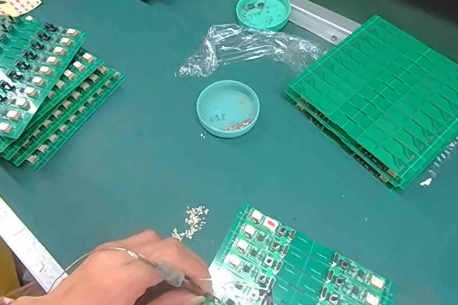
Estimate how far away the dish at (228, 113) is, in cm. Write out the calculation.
Opposite edges: (196, 108), (260, 108)
True size ≈ 6.8 cm
Size in pixels = 260 − 196 = 64 px
Focal length ≈ 330 px
Depth = focal length × true size / size in pixels = 330 × 6.8 / 64 = 35.1 cm
